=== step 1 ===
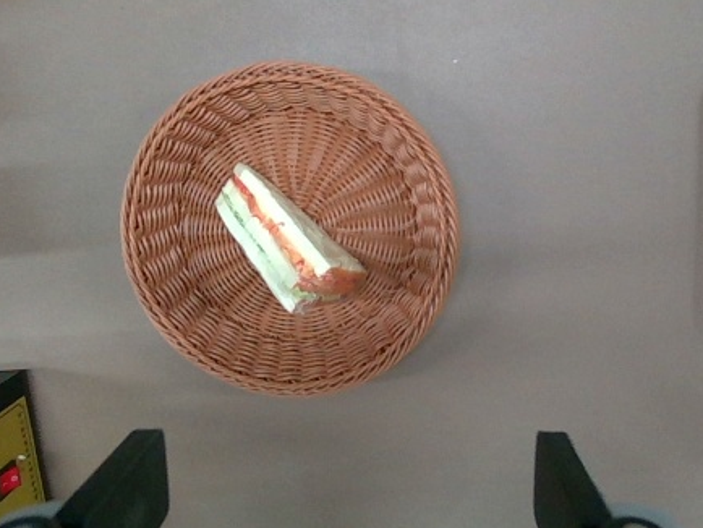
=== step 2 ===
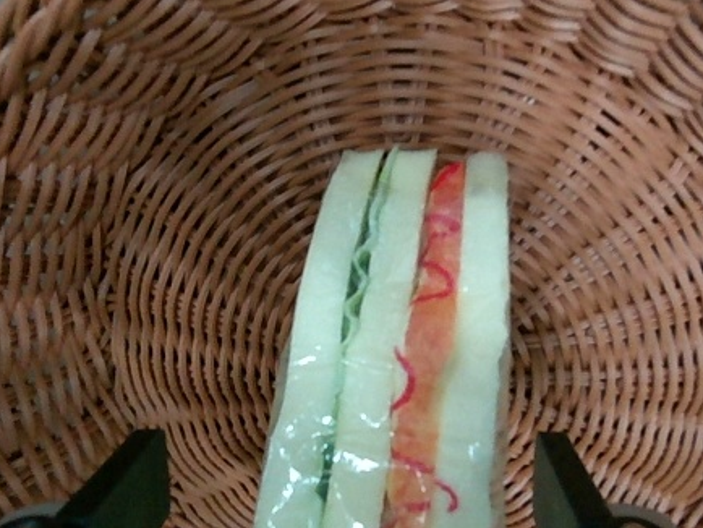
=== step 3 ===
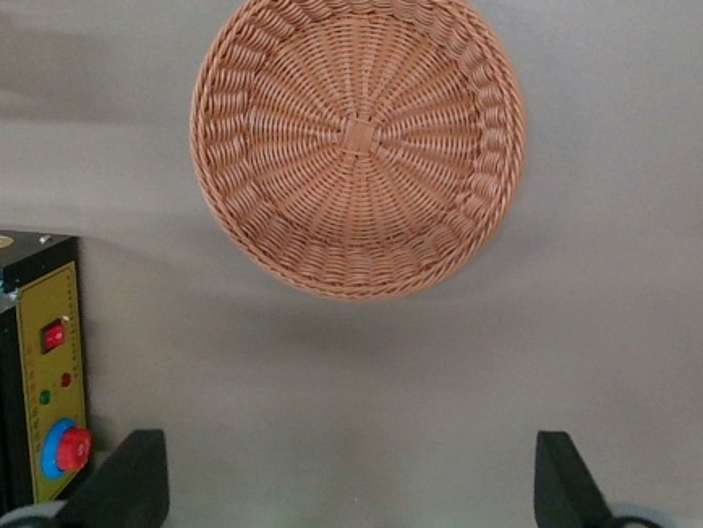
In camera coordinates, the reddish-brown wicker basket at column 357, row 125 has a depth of 0.581 m.
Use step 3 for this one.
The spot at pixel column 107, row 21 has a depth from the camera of 0.597 m.
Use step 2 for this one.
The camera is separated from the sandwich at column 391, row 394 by 0.140 m.
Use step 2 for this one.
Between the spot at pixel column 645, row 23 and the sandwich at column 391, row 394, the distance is 0.110 m.
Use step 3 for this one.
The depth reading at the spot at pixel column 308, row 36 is 0.565 m.
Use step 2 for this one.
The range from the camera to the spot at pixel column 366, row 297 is 0.151 m.
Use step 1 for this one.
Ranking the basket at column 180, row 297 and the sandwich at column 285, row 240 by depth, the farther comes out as the basket.
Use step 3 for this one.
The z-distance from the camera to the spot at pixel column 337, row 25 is 0.558 m.
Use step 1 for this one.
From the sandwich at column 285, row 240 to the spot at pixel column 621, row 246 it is 0.320 m.
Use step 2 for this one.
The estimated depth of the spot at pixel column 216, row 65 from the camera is 0.188 m.
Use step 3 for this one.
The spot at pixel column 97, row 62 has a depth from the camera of 0.609 m.
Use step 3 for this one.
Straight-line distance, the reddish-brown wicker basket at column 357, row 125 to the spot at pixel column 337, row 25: 0.091 m.
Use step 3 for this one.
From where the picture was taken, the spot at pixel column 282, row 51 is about 0.570 m away.
